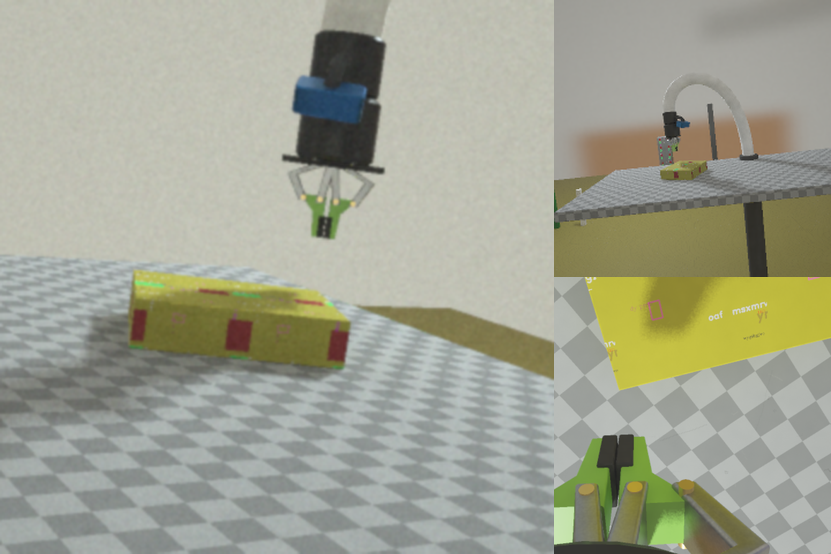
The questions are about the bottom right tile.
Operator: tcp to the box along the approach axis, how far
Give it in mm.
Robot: Approx. 48 millimetres
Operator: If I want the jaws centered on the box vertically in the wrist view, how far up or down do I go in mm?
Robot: Up by 62 millimetres
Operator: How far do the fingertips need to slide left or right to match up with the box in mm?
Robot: Right by 51 millimetres
